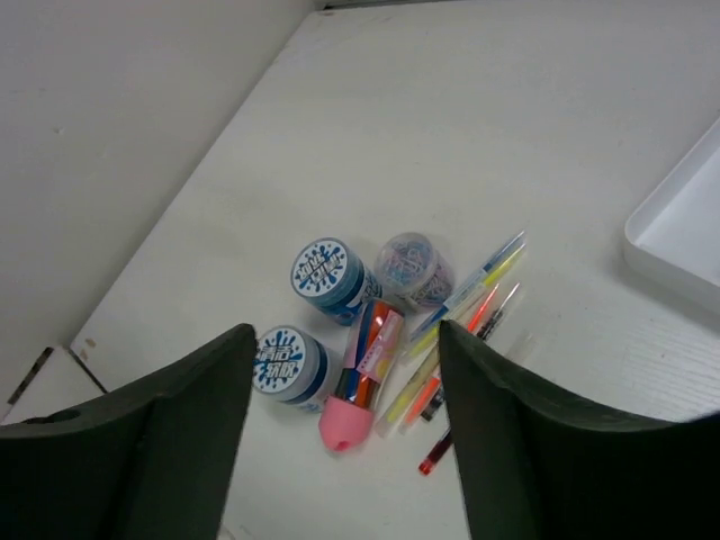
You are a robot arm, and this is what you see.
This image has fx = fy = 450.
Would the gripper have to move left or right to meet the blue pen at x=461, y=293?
right

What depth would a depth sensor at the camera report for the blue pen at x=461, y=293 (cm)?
39.9

